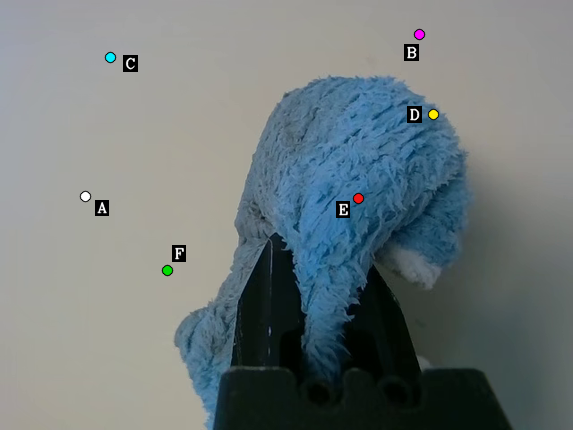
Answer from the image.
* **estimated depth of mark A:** 9.5 inches.
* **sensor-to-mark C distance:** 11.2 inches.
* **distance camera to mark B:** 8.2 inches.
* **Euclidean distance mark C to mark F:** 7.7 inches.
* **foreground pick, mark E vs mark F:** Mark E.
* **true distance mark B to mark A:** 9.4 inches.
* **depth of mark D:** 3.6 inches.
